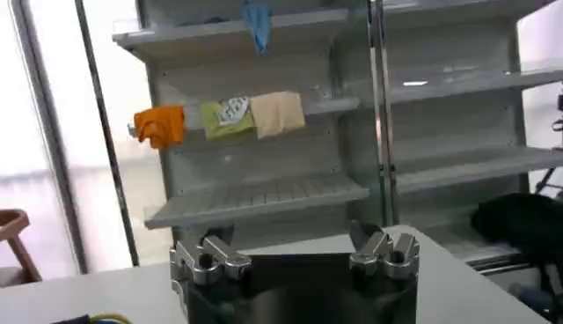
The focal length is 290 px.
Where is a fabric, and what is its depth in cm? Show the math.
Position in the image: (276, 108)
Edges: (253, 118), (302, 108)
Apparent span = √((302 - 253)² + (118 - 108)²) = 50 px
Physical span ≈ 18.9 cm
Depth = focal length · physical span / apparent span = 290 · 18.9 / 50 = 109.6 cm
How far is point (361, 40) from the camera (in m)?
1.07
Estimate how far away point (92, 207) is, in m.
1.75
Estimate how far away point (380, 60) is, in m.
1.00
